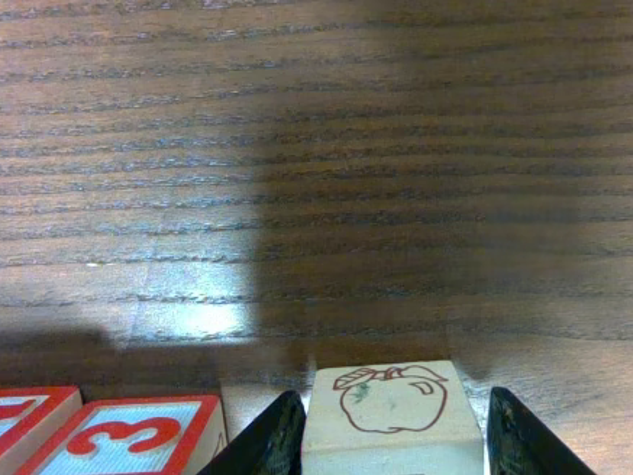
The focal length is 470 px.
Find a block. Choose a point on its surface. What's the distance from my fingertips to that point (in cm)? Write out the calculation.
Where the fingertips would meet: at (387, 430), depth ≈ 9.5 cm
Block: at (394, 436), depth ≈ 7.8 cm
Ahead = object depth - fingertip depth = 7.8 - 9.5 = -1.7 cm
Right of the fingertips ≈ 0.1 cm
Down from the fingertips ≈ -0.5 cm
Total distance = sqrt(ahead^2 + right^2 + down^2) = sqrt((-1.7)^2 + 0.1^2 + (-0.5)^2) = 1.8 cm
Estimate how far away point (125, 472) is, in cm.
7.9
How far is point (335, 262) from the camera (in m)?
0.098
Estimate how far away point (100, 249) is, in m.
0.095
